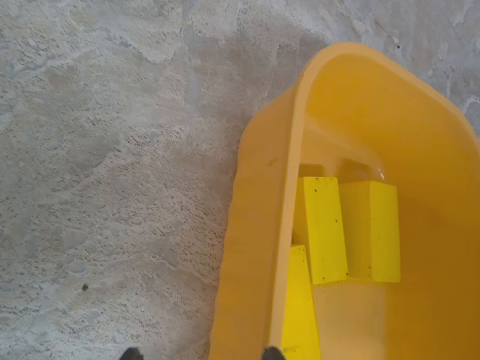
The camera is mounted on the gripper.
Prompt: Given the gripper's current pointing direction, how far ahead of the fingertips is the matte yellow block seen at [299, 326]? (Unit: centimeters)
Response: 6.2 cm.

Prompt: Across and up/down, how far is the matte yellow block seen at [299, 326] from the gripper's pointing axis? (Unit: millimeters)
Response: Right: 53 mm, down: 64 mm.

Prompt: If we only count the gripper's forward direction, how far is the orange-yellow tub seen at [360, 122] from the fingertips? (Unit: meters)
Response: 0.162 m.

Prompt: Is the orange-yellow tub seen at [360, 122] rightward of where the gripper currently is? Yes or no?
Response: Yes.

